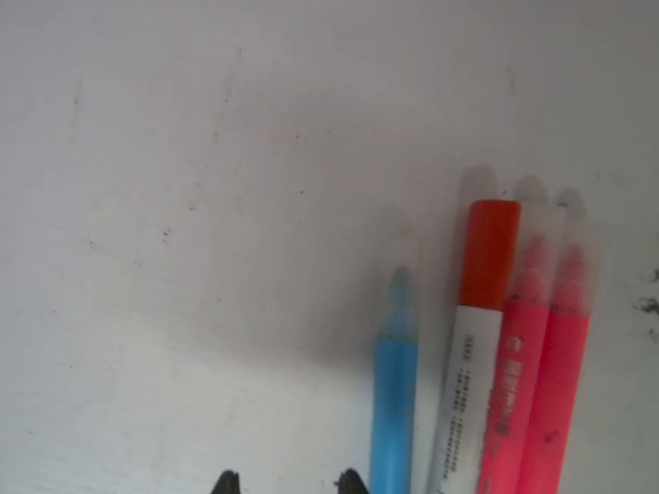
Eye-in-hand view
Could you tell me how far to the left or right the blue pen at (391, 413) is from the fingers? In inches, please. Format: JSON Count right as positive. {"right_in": 1.6}
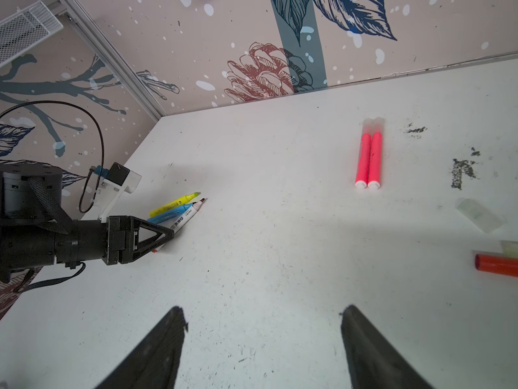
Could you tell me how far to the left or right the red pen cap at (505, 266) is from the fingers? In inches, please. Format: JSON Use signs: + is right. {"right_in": 9.1}
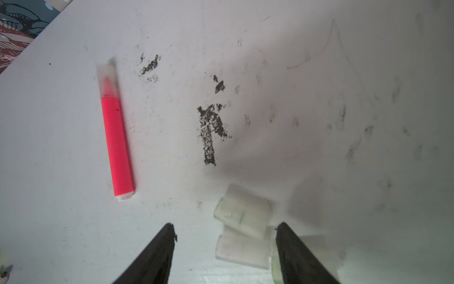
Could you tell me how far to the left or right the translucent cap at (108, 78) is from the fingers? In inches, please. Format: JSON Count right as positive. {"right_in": -4.9}
